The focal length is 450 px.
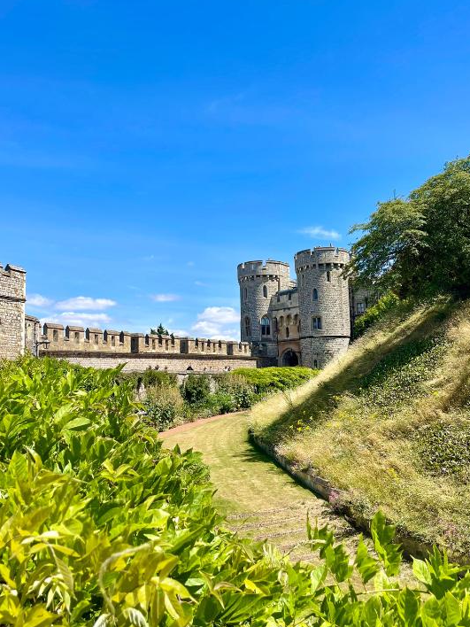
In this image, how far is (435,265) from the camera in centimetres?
1657

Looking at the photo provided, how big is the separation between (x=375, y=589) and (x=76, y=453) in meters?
1.40

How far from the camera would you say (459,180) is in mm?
16213

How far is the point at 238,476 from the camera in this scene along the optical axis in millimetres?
12042

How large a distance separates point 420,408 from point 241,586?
11.1 metres

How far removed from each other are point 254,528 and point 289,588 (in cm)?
734

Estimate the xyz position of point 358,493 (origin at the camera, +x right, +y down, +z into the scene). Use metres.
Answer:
(2.42, 3.53, 8.82)

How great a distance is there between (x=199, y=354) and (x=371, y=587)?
2501cm

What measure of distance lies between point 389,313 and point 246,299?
25560 millimetres

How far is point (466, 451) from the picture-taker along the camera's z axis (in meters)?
9.15

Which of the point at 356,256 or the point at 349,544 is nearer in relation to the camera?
the point at 349,544

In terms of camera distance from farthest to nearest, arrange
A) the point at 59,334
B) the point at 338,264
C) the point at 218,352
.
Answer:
the point at 338,264 > the point at 218,352 > the point at 59,334

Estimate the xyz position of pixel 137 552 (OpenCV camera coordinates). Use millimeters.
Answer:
(-225, 551, 1040)

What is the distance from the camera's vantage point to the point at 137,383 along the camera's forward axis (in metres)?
22.8

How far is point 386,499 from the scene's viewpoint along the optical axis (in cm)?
825

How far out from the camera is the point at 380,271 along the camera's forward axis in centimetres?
1730

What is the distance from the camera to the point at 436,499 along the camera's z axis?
7.76m

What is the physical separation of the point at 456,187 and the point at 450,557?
44.3 ft

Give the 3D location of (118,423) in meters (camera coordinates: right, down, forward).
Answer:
(-0.77, 0.73, 2.98)

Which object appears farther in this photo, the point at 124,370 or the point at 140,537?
the point at 124,370

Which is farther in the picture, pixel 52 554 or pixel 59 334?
pixel 59 334

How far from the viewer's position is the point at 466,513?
726cm

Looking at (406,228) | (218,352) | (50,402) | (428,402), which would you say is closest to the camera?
(50,402)
